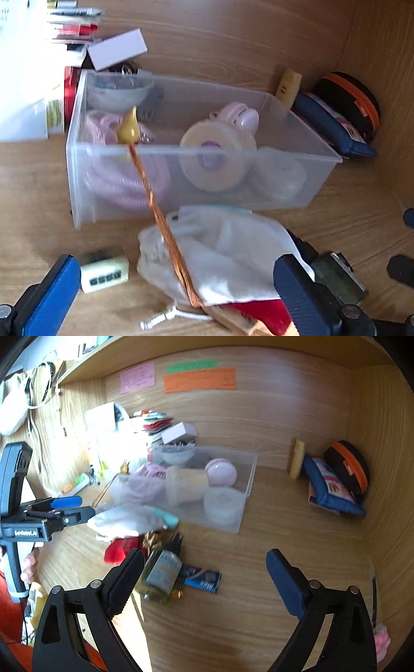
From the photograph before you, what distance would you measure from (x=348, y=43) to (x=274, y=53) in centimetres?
19.9

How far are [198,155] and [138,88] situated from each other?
0.548 ft

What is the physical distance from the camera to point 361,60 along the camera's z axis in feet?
1.491

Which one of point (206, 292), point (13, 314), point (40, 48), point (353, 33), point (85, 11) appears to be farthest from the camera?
point (353, 33)

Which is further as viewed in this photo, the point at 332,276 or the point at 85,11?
the point at 85,11

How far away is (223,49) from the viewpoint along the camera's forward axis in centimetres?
42.6

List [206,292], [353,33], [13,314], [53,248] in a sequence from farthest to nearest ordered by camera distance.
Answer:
[353,33] > [53,248] > [206,292] > [13,314]

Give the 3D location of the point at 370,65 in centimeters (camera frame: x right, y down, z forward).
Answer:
(34.5, -21.5, 43.5)

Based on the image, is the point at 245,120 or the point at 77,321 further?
the point at 245,120

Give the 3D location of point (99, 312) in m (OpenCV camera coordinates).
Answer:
(-0.068, 0.093, 0.140)

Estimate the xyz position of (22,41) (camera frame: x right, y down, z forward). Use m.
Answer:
(-0.180, -0.134, 0.193)

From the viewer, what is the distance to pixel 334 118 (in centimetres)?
42.0

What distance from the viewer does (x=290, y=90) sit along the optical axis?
46.6 centimetres

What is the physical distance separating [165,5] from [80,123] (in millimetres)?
273

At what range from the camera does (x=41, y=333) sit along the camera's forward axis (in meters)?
0.058

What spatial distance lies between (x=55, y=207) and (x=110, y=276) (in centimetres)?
9.0

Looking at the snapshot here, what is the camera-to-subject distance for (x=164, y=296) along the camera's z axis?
0.543ft

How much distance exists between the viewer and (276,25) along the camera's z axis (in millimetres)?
426

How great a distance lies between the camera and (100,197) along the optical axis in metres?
0.183

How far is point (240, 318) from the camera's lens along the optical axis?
0.151m

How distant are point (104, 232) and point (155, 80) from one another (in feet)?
0.629

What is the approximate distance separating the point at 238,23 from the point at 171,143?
0.256 meters

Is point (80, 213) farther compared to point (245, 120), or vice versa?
point (245, 120)
